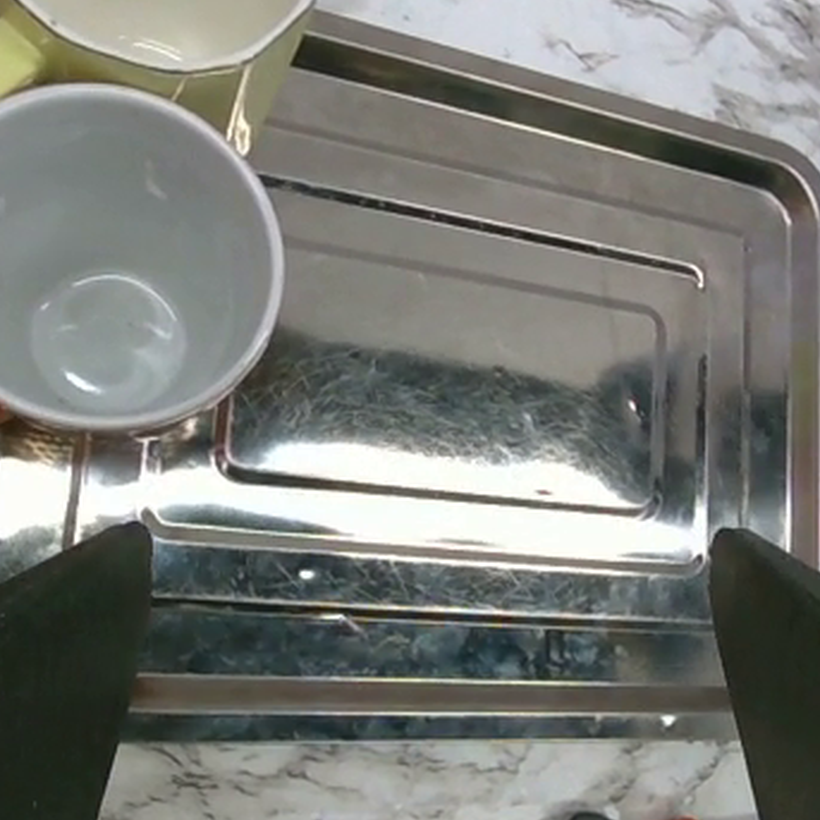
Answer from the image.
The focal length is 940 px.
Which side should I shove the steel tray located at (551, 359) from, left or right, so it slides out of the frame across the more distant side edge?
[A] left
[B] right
B
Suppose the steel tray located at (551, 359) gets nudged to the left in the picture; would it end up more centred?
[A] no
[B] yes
B
